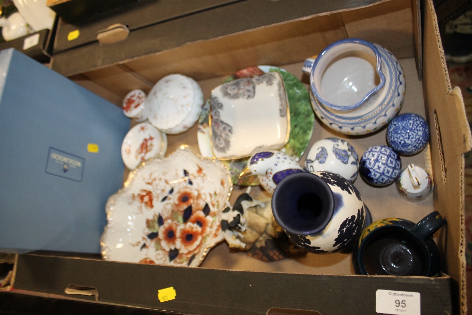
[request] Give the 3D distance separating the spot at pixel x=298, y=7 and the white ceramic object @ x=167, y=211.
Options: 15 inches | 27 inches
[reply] 15 inches
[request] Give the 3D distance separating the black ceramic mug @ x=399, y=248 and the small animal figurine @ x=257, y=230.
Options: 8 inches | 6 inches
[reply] 8 inches
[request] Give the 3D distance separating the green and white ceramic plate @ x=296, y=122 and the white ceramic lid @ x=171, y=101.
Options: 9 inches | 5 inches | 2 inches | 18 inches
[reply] 9 inches
